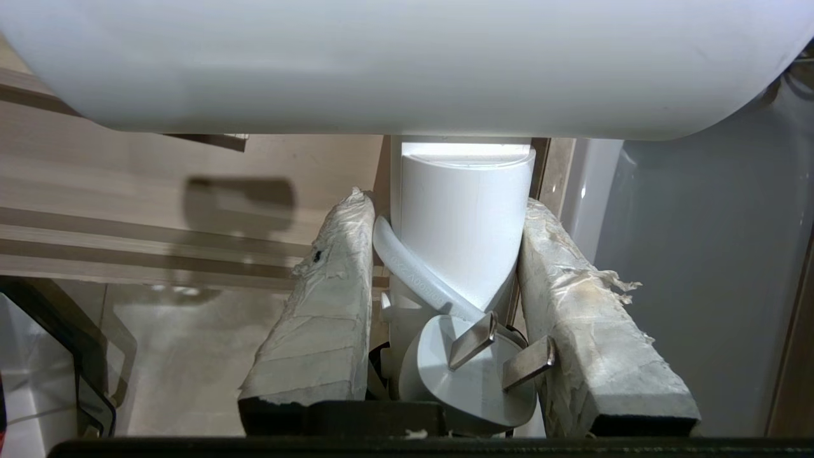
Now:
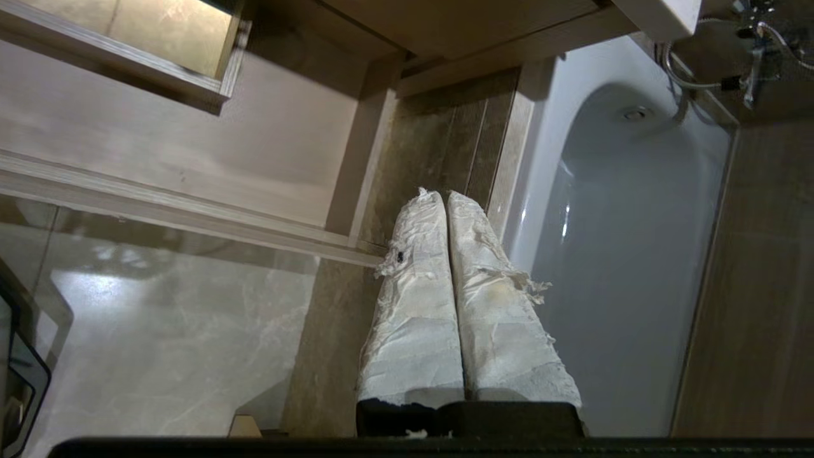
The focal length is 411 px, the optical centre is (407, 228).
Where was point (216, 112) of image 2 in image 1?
[241, 147]
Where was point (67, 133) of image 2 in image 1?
[100, 190]
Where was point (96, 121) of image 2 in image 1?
[127, 174]
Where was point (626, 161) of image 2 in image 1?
[701, 149]
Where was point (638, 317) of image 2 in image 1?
[718, 326]
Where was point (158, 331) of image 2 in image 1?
[213, 353]
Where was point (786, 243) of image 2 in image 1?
out of view
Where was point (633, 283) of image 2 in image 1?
[712, 287]
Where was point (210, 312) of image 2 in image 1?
[260, 332]
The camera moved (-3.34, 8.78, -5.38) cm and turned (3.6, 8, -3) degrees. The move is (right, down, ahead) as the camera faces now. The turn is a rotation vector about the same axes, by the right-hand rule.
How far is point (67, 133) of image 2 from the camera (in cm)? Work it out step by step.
Match in image 1: (100, 190)
Lens distortion: small
Corrected for the turn = (100, 190) rotated by (-3.6, -8, 3) degrees = (4, 193)
Shift in x = 4 - 67 = -63 px
Pixels from centre = 4 - 407 = -403 px
Depth = (focal length · move right - pixels from centre · move ahead) / shift = (411 · (-3.34) - (-403) · (-5.38)) / (-63) = (-1372.74 - 2168.14) / (-63) = -3540.88 / (-63) = 56.2 cm
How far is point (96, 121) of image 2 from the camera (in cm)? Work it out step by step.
Match in image 1: (127, 174)
Lens distortion: small
Corrected for the turn = (127, 174) rotated by (-3.6, -8, 3) degrees = (39, 178)
Shift in x = 39 - 96 = -57 px
Pixels from centre = 39 - 407 = -368 px
Depth = (focal length · move right - pixels from centre · move ahead) / shift = (411 · (-3.34) - (-368) · (-5.38)) / (-57) = (-1372.74 - 1979.84) / (-57) = -3352.58 / (-57) = 58.8 cm
